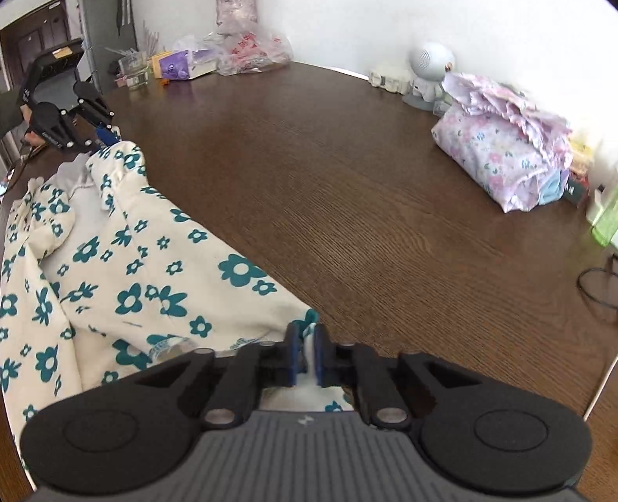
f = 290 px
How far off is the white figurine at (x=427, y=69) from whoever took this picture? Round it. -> I'd say 41 centimetres.
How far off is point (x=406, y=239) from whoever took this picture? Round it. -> I'd say 23 centimetres.
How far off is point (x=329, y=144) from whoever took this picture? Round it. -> I'd say 34 centimetres.
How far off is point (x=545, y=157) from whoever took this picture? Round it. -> I'd say 21 centimetres.
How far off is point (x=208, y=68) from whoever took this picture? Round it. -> I'd say 63 centimetres.
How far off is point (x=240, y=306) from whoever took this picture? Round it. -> I'd say 18 centimetres.
